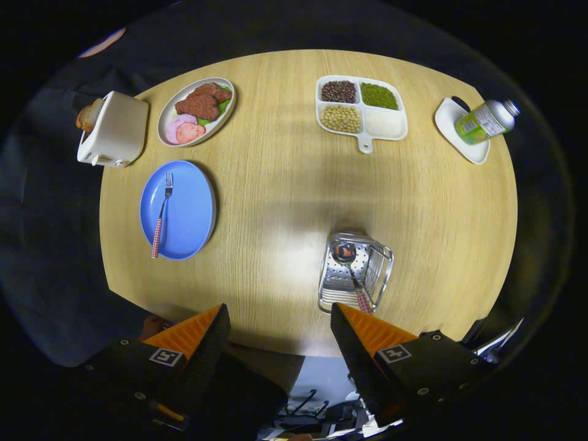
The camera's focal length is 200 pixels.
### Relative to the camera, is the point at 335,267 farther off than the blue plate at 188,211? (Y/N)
N.

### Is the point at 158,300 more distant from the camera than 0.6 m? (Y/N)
N.

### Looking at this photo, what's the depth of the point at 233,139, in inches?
It's about 12.9 in away.

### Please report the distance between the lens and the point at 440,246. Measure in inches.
Roughly 10.5 in from the viewpoint.

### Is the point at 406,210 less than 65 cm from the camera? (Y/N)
Y.

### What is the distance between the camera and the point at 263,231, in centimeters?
I'd say 32.9 cm.

